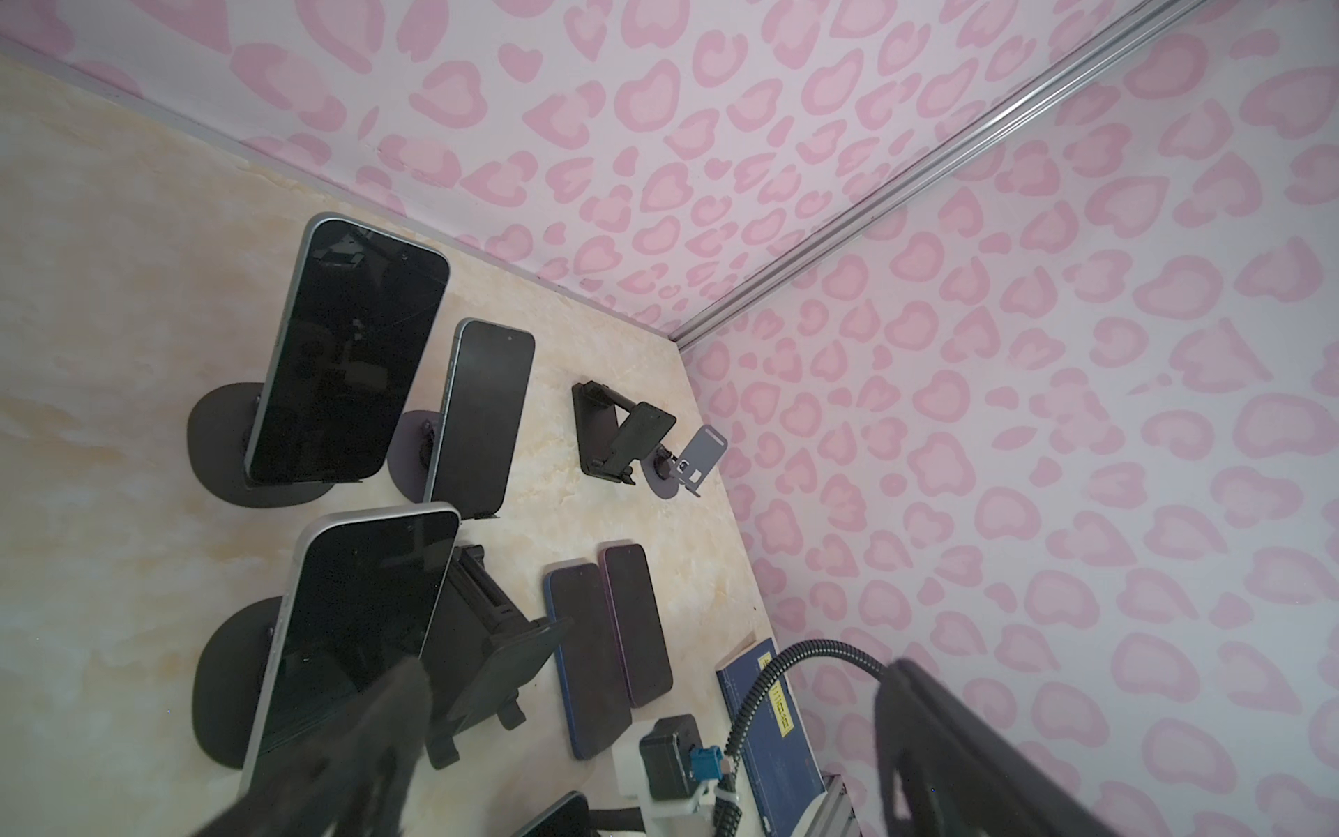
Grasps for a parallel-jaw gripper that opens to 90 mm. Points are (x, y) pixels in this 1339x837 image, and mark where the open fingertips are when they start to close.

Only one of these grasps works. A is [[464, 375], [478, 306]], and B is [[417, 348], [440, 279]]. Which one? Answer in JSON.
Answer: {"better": "B", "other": "misses"}

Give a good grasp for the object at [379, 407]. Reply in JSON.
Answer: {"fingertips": [[273, 268], [444, 321]]}

